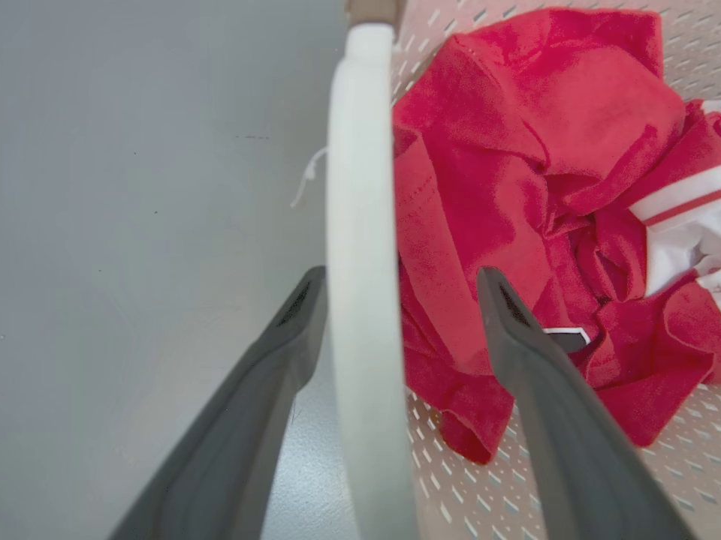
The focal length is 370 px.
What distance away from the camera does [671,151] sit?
13.8cm

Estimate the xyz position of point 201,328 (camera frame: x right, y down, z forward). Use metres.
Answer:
(-0.089, 0.033, 0.215)

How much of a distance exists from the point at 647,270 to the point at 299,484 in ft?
0.734

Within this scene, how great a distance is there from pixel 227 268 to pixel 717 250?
244 mm

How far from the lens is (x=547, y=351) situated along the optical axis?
77 millimetres

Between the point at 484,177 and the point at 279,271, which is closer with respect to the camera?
the point at 484,177

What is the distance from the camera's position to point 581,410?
65 mm

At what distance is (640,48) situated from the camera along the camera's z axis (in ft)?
0.428

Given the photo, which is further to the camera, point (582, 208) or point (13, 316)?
point (13, 316)

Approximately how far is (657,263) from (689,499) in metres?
0.102

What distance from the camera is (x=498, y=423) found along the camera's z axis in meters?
0.165

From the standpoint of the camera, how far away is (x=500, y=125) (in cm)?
11.7

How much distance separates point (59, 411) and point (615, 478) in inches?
10.07

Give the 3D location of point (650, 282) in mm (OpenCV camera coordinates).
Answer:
(137, 6, 162)

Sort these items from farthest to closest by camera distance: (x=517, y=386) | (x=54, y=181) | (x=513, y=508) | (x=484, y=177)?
(x=54, y=181) > (x=513, y=508) > (x=484, y=177) > (x=517, y=386)

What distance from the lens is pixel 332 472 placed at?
22.9 centimetres

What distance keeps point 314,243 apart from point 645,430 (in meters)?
0.196

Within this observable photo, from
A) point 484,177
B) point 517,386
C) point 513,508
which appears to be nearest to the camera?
point 517,386

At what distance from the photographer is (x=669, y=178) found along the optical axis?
13.8cm

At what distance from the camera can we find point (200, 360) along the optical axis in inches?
8.53

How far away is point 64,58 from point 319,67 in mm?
133

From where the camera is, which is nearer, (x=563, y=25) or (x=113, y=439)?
(x=563, y=25)

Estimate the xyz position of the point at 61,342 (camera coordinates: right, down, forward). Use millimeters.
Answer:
(-160, 39, 205)
